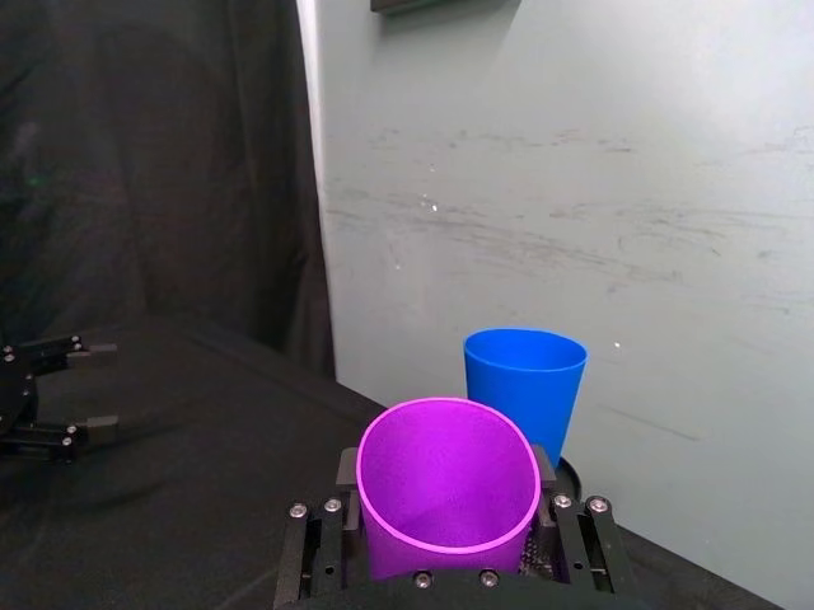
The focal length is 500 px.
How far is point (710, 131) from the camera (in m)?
0.51
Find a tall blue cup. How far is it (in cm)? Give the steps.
Pixel: (524, 371)
Edge pixels: (466, 375), (574, 404)
Size in the image = √((574 − 466)² + (404 − 375)²) = 112 px
Real size ≈ 5.5 cm
Depth = focal length × real size ÷ size in the image = 500 × 5.5 ÷ 112 = 24.6 cm
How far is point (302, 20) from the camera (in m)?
0.90
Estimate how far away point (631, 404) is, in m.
0.64
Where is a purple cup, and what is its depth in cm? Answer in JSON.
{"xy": [448, 475], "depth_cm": 16.9}
